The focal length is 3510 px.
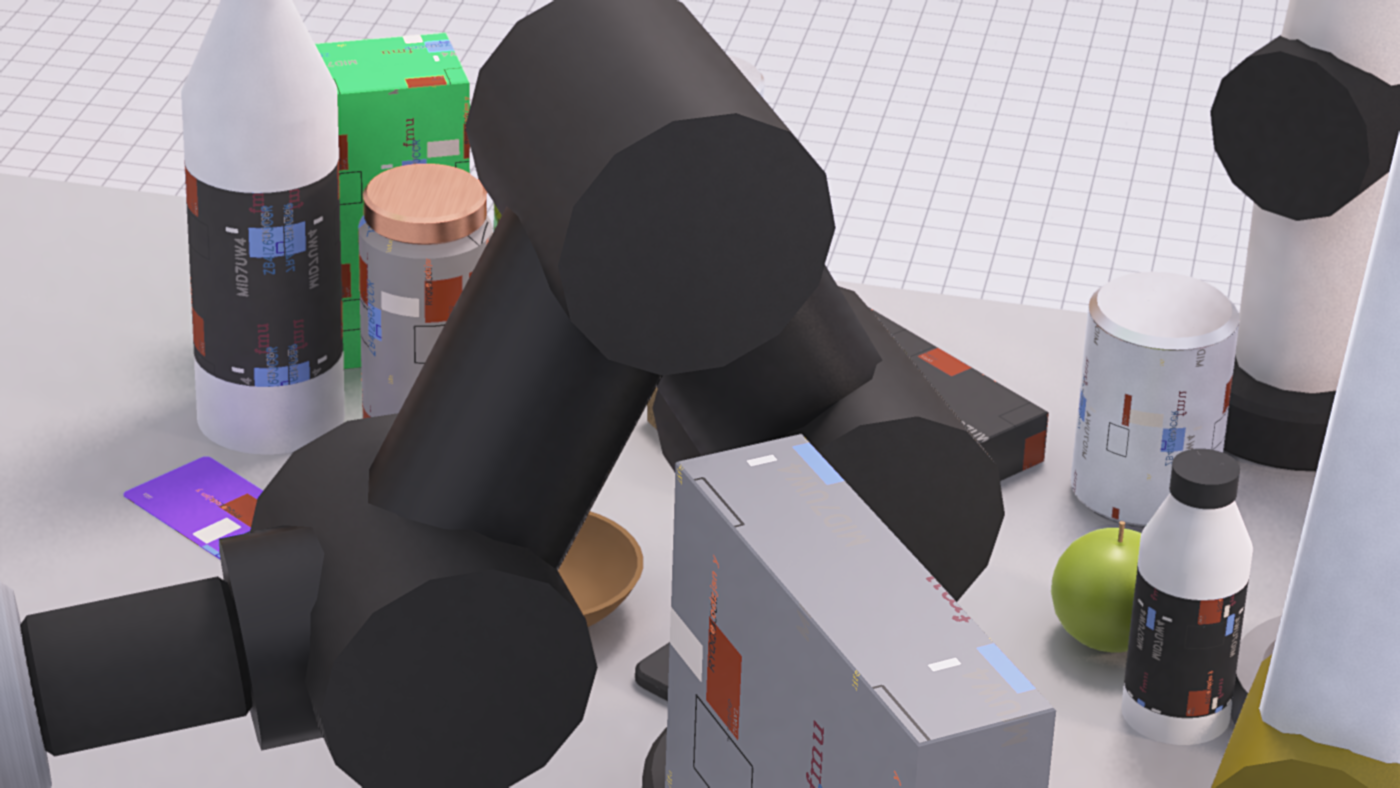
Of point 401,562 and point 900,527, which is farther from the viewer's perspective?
point 900,527

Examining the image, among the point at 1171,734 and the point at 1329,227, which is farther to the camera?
the point at 1329,227

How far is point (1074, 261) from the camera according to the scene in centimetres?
359.1

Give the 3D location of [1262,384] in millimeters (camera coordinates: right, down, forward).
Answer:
(289, -5, 1805)

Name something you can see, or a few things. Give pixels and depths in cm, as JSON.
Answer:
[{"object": "can", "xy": [1149, 388], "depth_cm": 170.4}]

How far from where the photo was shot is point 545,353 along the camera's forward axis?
1302 mm

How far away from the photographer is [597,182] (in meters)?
1.255

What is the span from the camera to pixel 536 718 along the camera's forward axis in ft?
4.379

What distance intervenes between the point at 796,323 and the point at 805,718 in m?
0.217

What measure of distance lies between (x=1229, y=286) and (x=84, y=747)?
7.771ft

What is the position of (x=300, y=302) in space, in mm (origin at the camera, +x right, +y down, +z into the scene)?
(-199, -45, 1744)

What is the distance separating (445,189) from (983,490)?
1.395 ft

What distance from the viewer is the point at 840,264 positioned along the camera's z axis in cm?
357.0

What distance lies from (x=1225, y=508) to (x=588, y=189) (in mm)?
417

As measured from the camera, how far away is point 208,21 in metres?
4.019

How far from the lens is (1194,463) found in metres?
1.549

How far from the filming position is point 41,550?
1.702 m

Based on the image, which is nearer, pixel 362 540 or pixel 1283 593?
pixel 362 540
